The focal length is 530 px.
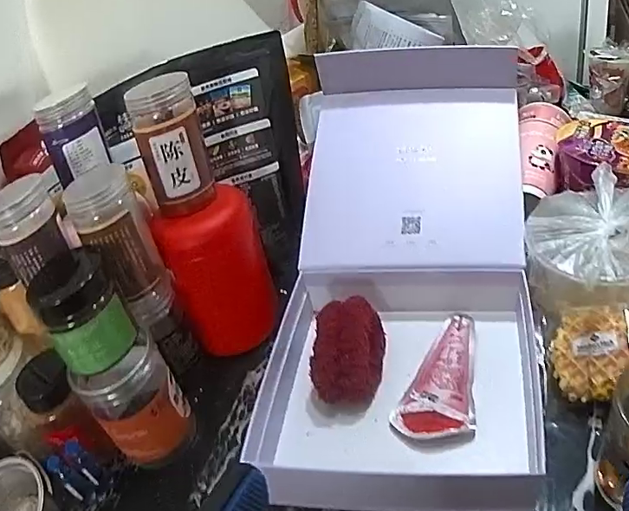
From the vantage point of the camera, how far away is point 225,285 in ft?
1.609

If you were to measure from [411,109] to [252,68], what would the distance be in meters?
0.181

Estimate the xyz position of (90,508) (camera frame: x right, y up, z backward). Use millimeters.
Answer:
(-219, -218, -421)

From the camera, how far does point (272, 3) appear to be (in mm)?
877

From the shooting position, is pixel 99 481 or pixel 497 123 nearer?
pixel 99 481

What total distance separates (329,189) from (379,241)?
83mm

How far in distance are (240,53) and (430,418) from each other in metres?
0.390

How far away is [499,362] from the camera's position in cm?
45.7

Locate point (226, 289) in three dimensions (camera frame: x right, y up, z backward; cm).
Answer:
(-8.3, -3.0, -49.4)

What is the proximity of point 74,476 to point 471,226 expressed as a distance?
0.440 m

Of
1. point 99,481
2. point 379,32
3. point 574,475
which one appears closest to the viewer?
point 574,475

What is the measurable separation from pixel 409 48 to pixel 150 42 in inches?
12.34

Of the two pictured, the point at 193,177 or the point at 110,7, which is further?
the point at 110,7

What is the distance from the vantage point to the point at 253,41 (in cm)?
50.6

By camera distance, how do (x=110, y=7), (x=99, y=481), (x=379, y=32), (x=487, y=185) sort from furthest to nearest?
(x=379, y=32)
(x=110, y=7)
(x=487, y=185)
(x=99, y=481)

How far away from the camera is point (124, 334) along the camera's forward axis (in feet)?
1.314

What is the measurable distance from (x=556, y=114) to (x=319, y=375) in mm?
481

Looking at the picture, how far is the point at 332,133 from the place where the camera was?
0.585 meters

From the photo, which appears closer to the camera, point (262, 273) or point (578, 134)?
point (262, 273)

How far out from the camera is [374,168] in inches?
21.75

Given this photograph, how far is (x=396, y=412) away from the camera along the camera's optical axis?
43.1 cm

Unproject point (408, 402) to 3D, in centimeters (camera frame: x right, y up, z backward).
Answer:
(7.8, -12.5, -43.6)

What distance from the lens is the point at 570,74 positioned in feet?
3.287
